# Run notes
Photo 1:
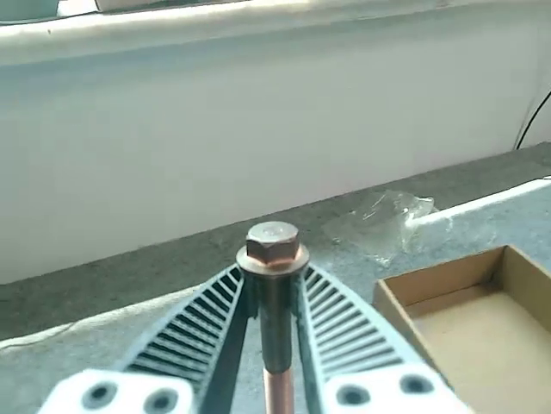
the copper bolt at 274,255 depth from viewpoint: 12 centimeters
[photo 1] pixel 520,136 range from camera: 67 centimeters
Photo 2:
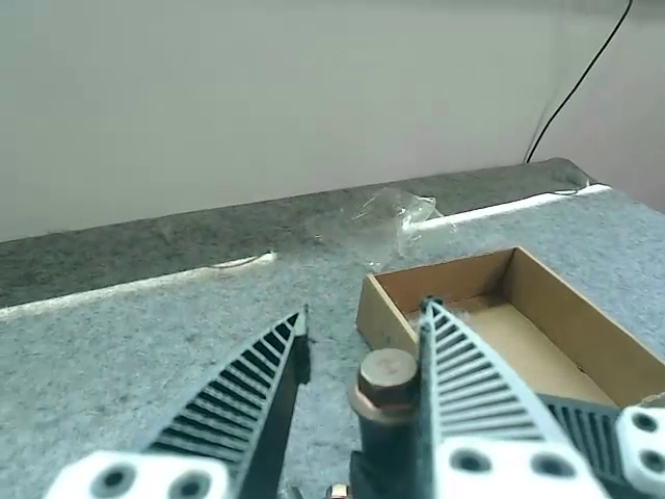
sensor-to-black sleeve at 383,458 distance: 12 centimeters
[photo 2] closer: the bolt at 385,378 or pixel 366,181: The bolt at 385,378
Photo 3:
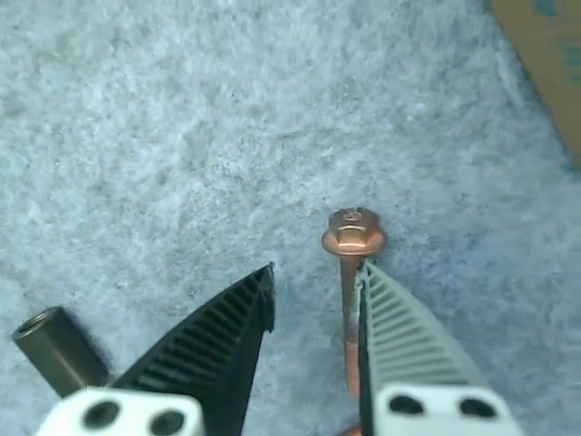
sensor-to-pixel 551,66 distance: 10 centimeters
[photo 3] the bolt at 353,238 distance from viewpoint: 12 centimeters
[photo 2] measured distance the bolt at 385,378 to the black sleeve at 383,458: 2 centimeters
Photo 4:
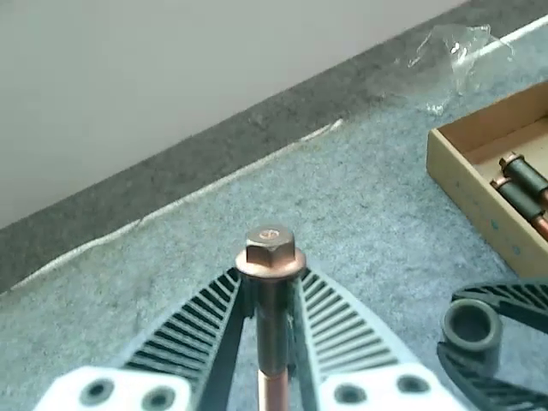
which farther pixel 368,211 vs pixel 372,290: Pixel 368,211
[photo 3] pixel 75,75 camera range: 12 centimeters
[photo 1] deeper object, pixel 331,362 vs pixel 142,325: Pixel 142,325
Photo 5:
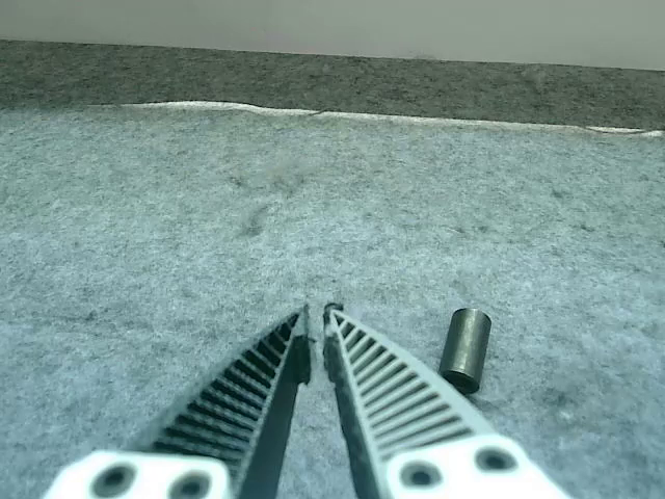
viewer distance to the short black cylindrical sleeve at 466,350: 20 centimeters
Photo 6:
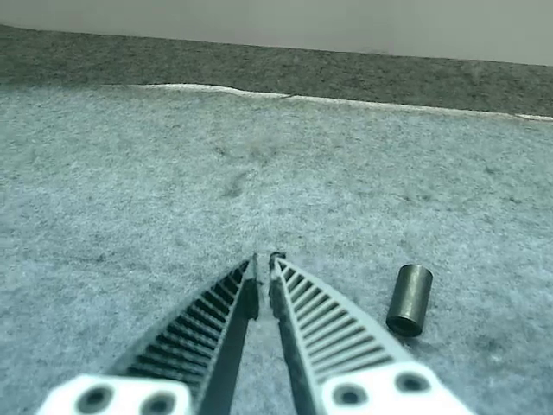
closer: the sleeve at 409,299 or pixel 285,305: Pixel 285,305
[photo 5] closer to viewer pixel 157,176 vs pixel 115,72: Pixel 157,176
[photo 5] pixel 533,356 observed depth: 21 centimeters
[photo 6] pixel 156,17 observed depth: 42 centimeters
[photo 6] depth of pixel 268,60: 40 centimeters
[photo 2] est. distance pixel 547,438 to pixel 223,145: 44 centimeters
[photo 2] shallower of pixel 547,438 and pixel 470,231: Pixel 547,438
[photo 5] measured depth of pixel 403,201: 29 centimeters
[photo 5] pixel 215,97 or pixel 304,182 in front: Pixel 304,182
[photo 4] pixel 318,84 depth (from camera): 49 centimeters
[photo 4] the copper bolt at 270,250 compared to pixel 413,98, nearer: The copper bolt at 270,250
